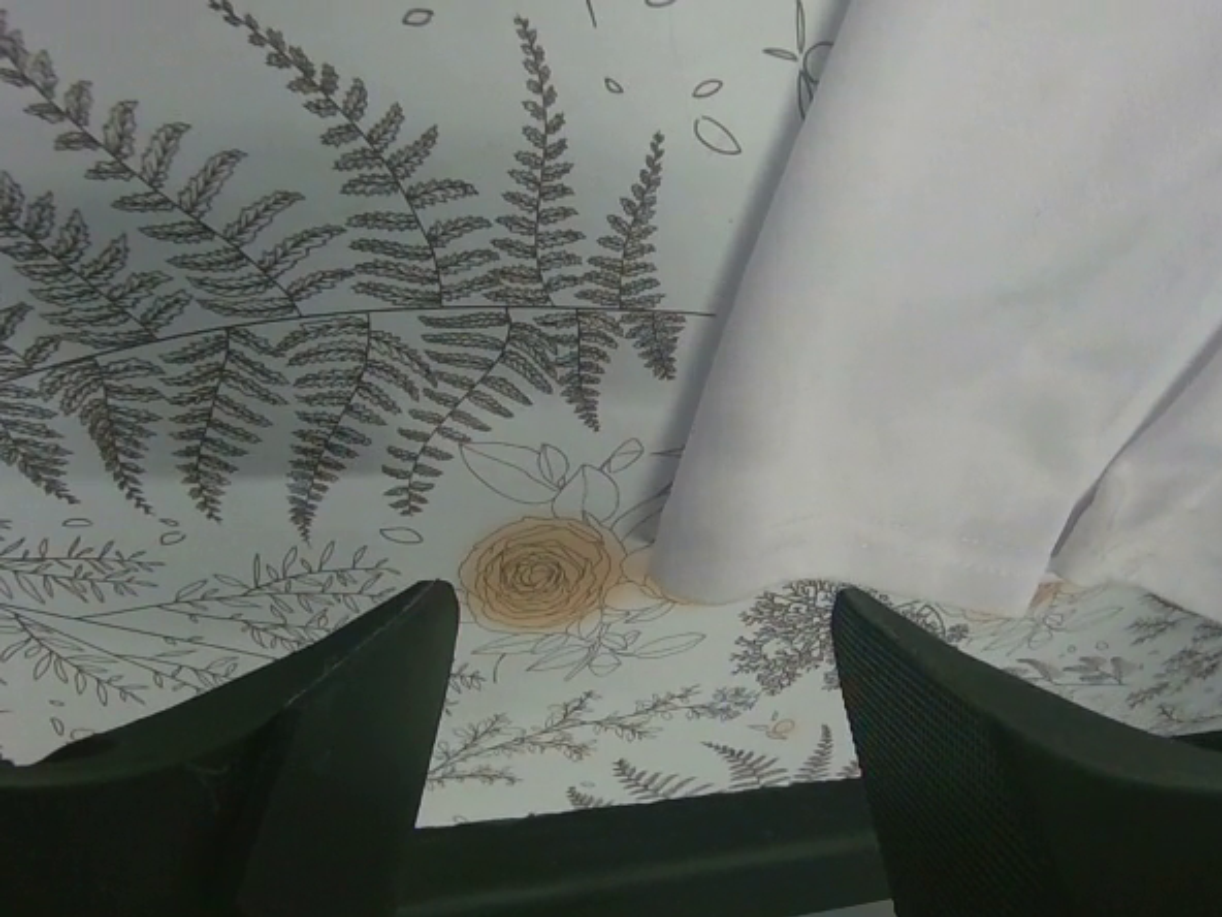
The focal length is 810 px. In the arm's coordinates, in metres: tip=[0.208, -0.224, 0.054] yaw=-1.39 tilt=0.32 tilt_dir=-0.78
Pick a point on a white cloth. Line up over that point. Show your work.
White cloth: pixel (1039, 197)
Spot straight below the gripper: (591, 468)
Error right in the picture ~ 0.093 m
Error up in the picture ~ 0.053 m
Picture right, in the arm's axes = (cos(yaw), sin(yaw)) = (cos(-1.39), sin(-1.39)) = (0.180, -0.984)
Picture up, in the arm's axes = (-sin(yaw), cos(yaw)) = (0.984, 0.180)
Move = error right * picture right + error up * picture up = 0.093 * (0.180, -0.984) + 0.053 * (0.984, 0.180) = (0.069, -0.082) m
Target = tip + move = (0.208, -0.224) + (0.069, -0.082) = (0.277, -0.306) m
Distance to move = sqrt(0.069**2 + (-0.082)**2) = 0.107 m
Lined up before the move (within 0.02 m)? 0.107 >= 0.02, so no
